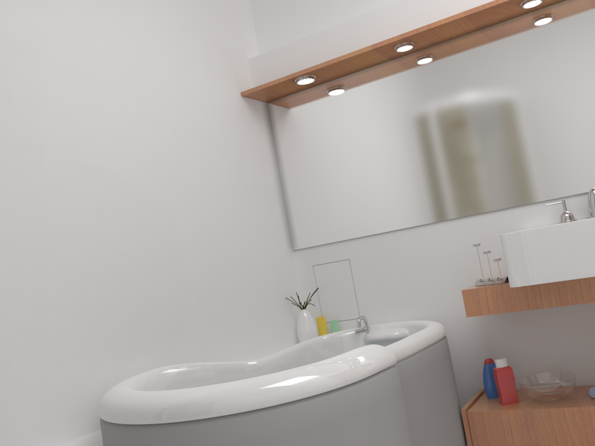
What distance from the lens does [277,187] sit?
3592 mm

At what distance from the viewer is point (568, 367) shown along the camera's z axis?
2.88 metres

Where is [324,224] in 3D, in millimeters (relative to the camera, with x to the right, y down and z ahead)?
(154, 8, 3503)

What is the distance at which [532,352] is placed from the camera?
2.96 m

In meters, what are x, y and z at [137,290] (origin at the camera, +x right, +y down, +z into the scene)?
(-0.64, 0.27, 2.52)

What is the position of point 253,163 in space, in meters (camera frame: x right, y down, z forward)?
(-0.24, -0.33, 3.42)

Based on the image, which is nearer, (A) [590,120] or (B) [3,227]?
(B) [3,227]

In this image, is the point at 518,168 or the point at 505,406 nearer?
the point at 505,406

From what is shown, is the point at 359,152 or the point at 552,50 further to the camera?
the point at 359,152

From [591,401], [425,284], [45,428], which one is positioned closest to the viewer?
[45,428]

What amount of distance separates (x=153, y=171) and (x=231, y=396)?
1.35m

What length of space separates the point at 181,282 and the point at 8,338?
0.86 m

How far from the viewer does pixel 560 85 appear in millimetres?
2864

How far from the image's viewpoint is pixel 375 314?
11.0 ft

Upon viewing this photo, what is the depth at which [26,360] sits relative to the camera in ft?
6.70

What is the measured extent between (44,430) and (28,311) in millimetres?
394

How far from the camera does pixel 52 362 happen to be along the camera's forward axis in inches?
83.5

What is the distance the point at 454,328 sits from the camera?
315 centimetres

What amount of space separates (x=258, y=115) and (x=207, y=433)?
88.5 inches

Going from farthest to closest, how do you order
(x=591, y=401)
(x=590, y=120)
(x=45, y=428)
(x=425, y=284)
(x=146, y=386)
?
(x=425, y=284)
(x=590, y=120)
(x=591, y=401)
(x=146, y=386)
(x=45, y=428)

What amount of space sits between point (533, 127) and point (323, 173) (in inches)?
44.9

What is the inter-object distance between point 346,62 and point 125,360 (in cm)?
181

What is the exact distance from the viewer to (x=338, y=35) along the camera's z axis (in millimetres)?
3286
